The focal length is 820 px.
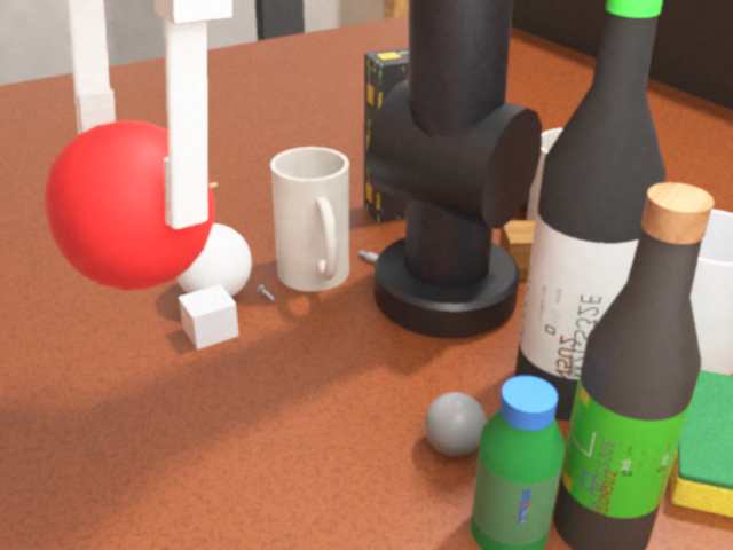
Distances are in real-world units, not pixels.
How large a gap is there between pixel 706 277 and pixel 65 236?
43.4 centimetres

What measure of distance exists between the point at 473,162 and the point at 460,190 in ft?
0.081

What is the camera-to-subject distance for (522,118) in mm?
604

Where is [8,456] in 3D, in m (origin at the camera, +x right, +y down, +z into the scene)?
(-0.245, 0.124, 0.560)

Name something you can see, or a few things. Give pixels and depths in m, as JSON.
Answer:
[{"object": "ball", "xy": [455, 424], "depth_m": 0.538}, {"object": "mug", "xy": [309, 217], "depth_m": 0.690}, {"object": "bottle", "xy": [518, 469], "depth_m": 0.449}]

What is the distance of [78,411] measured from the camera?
59.7cm

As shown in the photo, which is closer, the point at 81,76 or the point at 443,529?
the point at 81,76

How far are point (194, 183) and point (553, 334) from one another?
299 millimetres

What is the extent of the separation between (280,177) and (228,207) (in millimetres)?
195

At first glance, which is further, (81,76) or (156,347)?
(156,347)

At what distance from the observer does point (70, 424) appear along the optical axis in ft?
1.923

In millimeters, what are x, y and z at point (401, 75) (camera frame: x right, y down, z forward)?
(32, -185, 758)

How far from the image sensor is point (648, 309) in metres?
0.408

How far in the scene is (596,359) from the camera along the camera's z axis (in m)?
0.431

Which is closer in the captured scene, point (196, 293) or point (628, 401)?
point (628, 401)

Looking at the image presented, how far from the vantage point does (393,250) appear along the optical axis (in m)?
0.724

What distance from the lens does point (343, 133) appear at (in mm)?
1028

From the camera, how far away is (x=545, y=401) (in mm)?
444
